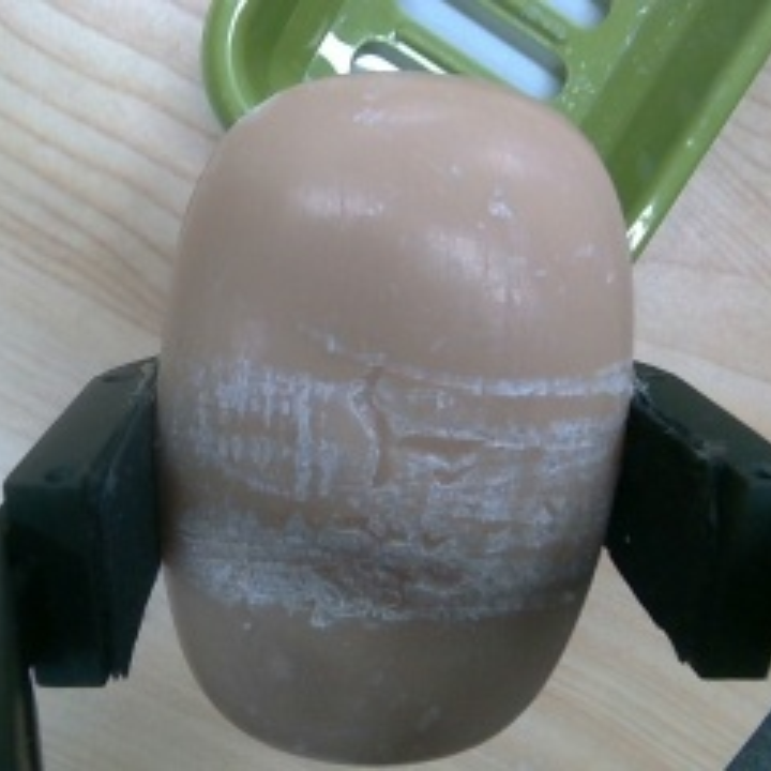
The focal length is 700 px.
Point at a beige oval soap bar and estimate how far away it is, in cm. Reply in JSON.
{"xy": [399, 374], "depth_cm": 7.0}
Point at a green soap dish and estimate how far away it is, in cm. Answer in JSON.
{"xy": [640, 65], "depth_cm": 14.0}
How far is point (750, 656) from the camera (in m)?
0.074
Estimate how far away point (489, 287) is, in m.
0.069
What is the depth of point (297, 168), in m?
0.070
